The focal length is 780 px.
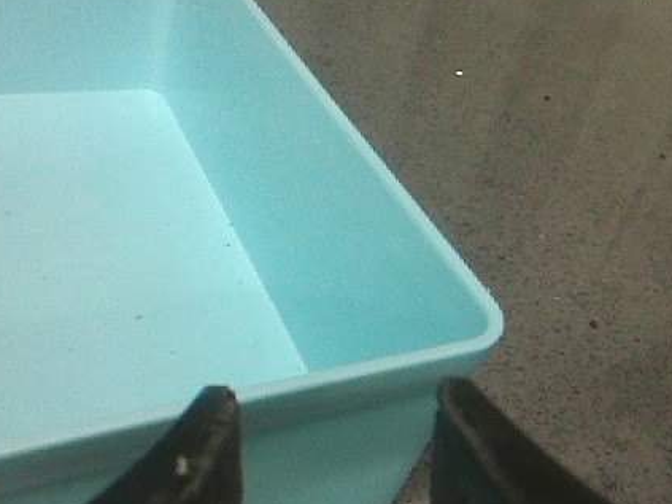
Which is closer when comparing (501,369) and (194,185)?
(501,369)

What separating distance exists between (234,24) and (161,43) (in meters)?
0.111

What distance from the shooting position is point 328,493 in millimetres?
234

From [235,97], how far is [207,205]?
61 mm

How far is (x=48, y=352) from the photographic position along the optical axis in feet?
0.976

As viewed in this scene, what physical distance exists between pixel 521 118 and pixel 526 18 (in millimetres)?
196

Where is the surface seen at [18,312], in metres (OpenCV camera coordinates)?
(-0.125, 0.024, 0.310)

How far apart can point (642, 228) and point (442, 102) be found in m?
0.156

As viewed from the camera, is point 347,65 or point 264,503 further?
point 347,65

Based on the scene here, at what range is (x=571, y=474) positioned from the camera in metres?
0.084

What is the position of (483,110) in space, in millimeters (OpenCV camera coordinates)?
(102, -98, 542)

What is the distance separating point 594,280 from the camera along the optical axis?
16.38 inches

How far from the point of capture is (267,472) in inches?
8.29

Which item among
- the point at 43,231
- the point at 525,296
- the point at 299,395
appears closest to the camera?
the point at 299,395

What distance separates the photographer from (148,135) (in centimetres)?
42.2

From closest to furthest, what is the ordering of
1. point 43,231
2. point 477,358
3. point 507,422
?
point 507,422 → point 477,358 → point 43,231

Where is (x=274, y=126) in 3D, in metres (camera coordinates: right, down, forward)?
(-0.025, -0.050, 0.314)

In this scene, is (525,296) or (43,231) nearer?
(43,231)

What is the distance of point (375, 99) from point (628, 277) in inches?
7.82

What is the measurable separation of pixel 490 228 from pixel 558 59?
0.893 feet

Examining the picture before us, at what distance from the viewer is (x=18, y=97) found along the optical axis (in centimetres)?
42.7

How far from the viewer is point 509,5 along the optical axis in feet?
2.341

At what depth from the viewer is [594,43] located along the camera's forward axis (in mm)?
685
